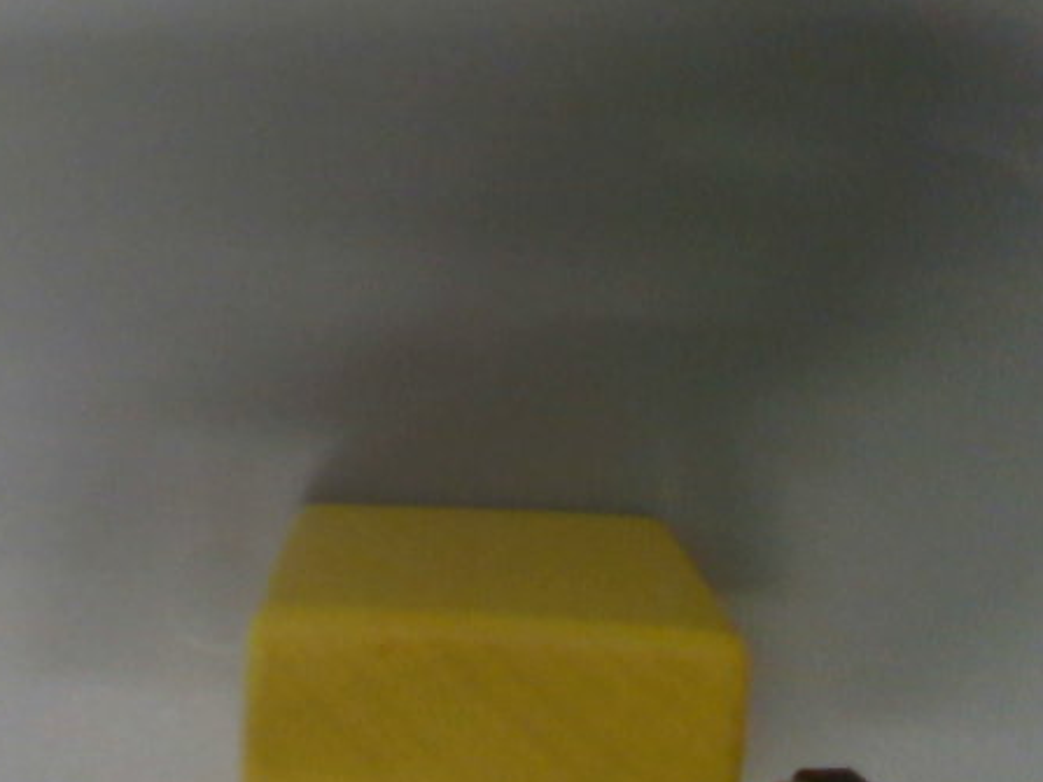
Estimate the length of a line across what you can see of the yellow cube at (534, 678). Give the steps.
True size ≈ 4.3 cm
Opposite edges: (248, 678), (745, 678)
Size in pixels = 745 - 248 = 497 px
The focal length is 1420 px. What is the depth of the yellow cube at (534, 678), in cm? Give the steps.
Distance = focal length * true size / size in pixels = 1420 * 4.3 / 497 = 12.3 cm
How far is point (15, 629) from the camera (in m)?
0.174
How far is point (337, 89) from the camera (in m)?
0.166
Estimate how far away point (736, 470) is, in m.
0.167
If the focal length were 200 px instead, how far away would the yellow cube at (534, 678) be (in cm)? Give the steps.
Distance = focal length * true size / size in pixels = 200 * 4.3 / 497 = 1.7 cm
